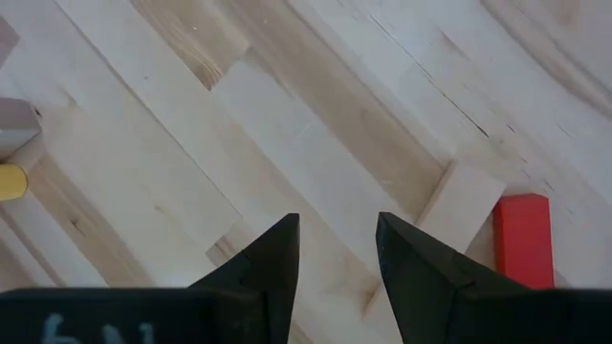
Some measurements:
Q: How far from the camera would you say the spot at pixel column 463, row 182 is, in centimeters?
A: The depth is 17.5 cm.
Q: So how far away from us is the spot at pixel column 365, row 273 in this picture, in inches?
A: About 8.1 in from the camera.
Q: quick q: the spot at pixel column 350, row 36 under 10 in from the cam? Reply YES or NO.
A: YES
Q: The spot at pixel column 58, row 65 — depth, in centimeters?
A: It's 24.0 cm away.
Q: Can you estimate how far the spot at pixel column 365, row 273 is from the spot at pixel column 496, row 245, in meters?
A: ~0.081 m
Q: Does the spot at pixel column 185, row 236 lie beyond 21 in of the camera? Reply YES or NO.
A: NO
